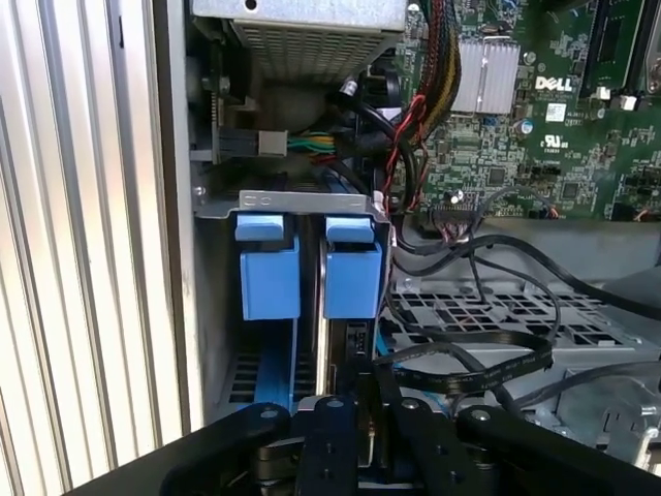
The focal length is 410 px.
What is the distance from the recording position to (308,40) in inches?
5.40

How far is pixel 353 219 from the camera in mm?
147

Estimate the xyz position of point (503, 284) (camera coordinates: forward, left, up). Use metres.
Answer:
(0.329, -0.140, -0.025)

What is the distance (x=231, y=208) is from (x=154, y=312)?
199 millimetres

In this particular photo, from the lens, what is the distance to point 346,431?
9.2 centimetres

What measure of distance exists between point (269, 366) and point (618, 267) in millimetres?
295

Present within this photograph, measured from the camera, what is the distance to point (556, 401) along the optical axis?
0.25 meters

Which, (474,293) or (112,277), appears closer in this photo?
(112,277)

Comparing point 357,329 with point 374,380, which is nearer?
point 374,380

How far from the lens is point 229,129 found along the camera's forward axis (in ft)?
0.50

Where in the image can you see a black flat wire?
[475,365]

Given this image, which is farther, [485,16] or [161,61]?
[485,16]

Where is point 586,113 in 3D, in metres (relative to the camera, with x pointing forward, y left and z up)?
(0.284, -0.180, 0.099)

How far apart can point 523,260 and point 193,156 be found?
0.922 ft

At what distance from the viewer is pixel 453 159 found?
0.930 ft

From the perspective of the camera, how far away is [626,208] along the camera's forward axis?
0.30m

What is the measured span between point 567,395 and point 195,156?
0.807ft

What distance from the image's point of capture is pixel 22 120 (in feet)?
0.86

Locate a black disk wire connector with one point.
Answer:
(356, 347)
